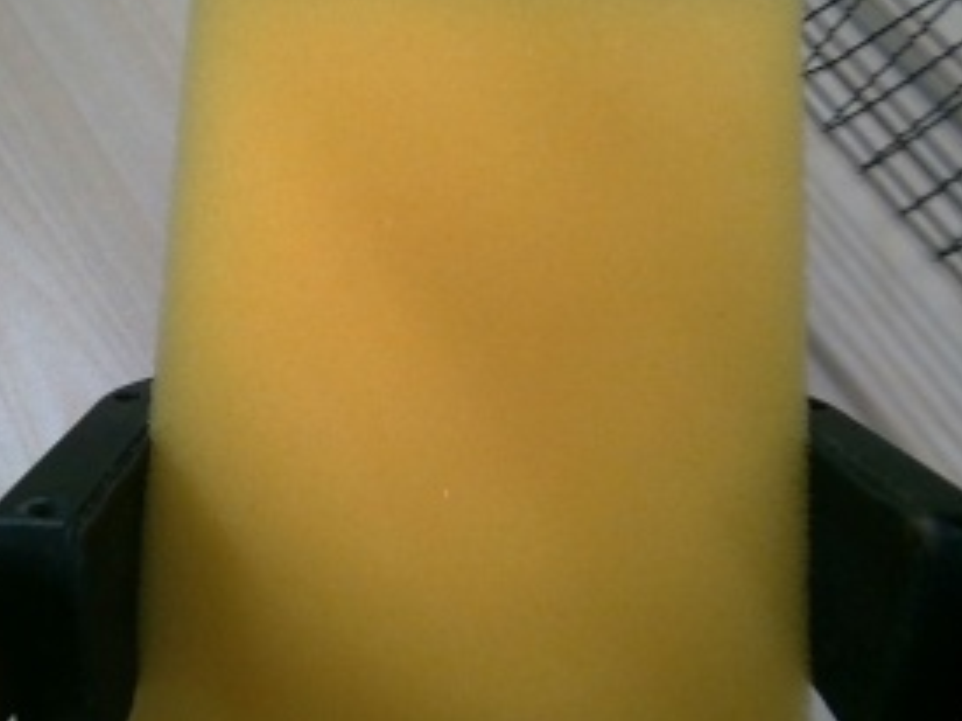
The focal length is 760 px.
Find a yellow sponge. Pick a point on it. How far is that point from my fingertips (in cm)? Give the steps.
Where the fingertips would meet: pixel (440, 408), depth ≈ 11.2 cm
Yellow sponge: pixel (481, 379), depth ≈ 7.5 cm
Forward = object depth - fingertip depth = 7.5 - 11.2 = -3.7 cm
Right of the fingertips ≈ 0.1 cm
Down from the fingertips ≈ -0.5 cm
Straight-line distance = sqrt(forward^2 + right^2 + down^2) = sqrt((-3.7)^2 + 0.1^2 + (-0.5)^2) = 3.7 cm
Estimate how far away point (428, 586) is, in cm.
7.4
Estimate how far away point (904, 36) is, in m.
0.19
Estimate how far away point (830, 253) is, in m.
0.17
